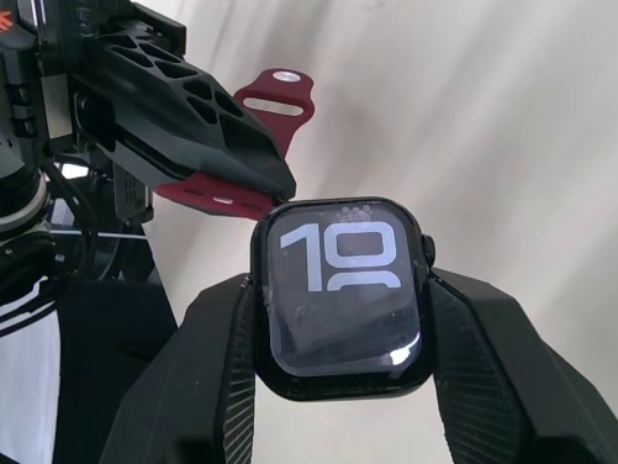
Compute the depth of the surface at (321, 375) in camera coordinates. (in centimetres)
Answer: 9.0 cm
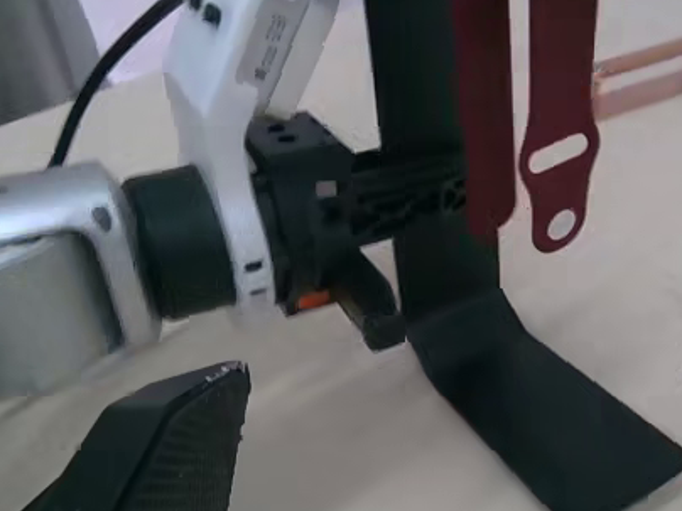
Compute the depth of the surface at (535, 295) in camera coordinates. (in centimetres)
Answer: 31.4 cm
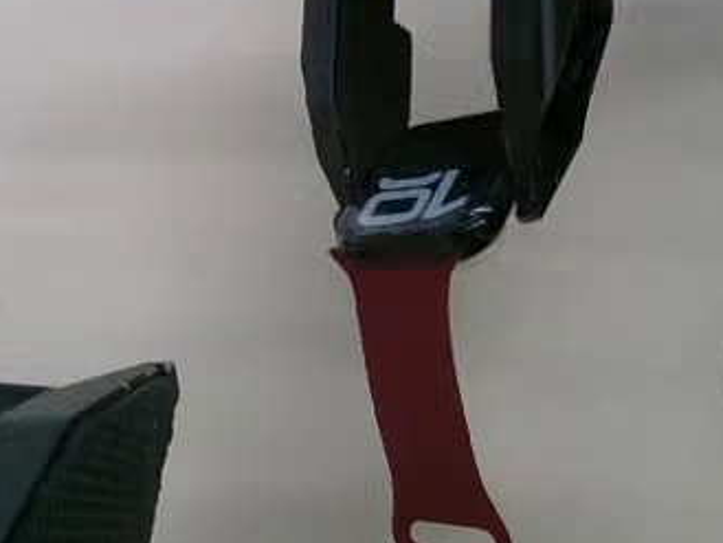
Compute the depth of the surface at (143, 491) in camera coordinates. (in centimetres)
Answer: 9.1 cm
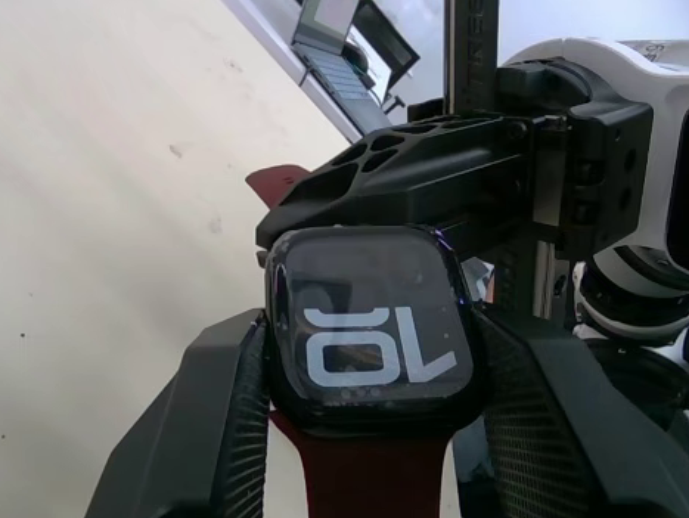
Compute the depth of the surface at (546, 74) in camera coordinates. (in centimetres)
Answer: 13.8 cm
